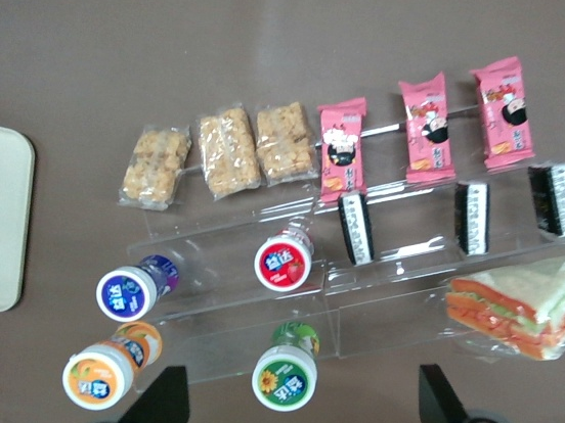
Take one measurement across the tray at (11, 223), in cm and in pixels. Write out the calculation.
Real span ≈ 24.7 cm
Edge pixels: (17, 132), (17, 302)
Span in the image = 302 − 132 = 170 px
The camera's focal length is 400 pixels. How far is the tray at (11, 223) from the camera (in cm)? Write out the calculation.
Distance = focal length × real span / span in the image = 400 × 24.7 / 170 = 58.1 cm
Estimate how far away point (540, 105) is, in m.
0.52
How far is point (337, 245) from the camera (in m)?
0.55
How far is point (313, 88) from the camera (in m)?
0.53
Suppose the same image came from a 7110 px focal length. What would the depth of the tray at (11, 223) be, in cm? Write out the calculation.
Distance = focal length × real span / span in the image = 7110 × 24.7 / 170 = 1033.0 cm
